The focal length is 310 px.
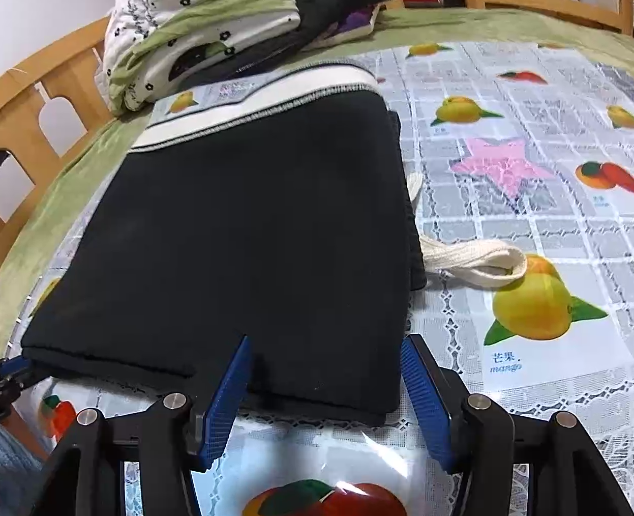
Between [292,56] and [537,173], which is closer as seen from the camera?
[537,173]

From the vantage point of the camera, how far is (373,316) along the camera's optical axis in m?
0.135

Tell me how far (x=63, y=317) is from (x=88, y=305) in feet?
0.117

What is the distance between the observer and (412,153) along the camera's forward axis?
269 mm

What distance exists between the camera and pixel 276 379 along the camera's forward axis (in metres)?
0.128

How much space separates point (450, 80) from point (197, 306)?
0.405 meters

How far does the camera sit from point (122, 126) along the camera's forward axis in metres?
0.726

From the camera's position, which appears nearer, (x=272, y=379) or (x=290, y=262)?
(x=272, y=379)

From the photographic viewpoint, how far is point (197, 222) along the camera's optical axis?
0.664ft

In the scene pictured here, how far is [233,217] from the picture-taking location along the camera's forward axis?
0.627 feet

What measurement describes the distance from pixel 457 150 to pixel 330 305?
205 mm

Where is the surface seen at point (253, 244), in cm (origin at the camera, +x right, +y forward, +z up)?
(-3.5, 17.1, 0.8)

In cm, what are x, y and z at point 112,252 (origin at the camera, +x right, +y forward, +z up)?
(-16.0, 20.8, 0.5)

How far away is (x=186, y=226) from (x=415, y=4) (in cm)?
179.2

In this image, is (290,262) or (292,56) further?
(292,56)

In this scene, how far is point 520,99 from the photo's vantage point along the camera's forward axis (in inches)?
11.35

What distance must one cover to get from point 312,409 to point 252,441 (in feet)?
0.162

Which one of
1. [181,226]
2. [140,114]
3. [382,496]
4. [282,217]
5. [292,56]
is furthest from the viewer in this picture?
[140,114]

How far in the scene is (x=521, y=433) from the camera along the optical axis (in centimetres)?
5.8

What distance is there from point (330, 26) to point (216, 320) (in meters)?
0.713

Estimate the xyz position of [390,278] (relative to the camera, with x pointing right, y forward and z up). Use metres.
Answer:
(0.034, 0.142, -0.009)

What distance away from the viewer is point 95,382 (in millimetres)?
191

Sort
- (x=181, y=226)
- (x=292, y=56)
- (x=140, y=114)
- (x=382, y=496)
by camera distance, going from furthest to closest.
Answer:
1. (x=140, y=114)
2. (x=292, y=56)
3. (x=181, y=226)
4. (x=382, y=496)
